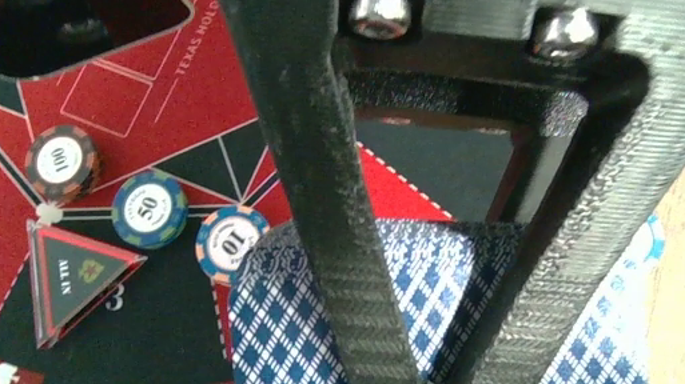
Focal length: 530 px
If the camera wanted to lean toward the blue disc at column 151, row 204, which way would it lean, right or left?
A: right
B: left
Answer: B
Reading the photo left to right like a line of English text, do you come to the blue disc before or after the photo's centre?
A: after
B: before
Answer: B
